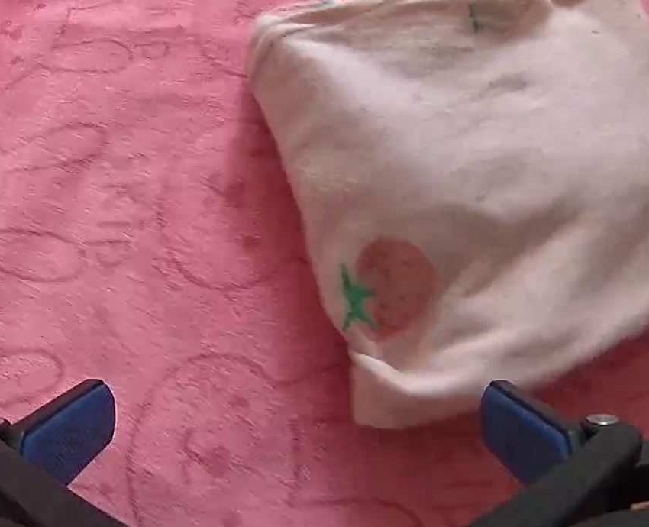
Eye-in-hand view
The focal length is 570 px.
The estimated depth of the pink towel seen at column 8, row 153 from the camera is 22.1 centimeters.
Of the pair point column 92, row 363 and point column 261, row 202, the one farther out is point column 261, row 202.
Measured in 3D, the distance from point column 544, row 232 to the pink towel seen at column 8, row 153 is 22.1 centimeters.
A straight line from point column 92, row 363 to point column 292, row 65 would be 13.1 centimeters long.
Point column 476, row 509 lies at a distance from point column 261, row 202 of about 14.2 centimeters.
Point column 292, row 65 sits 20.1 centimeters from the camera.
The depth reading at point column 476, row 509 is 18.5 centimeters.
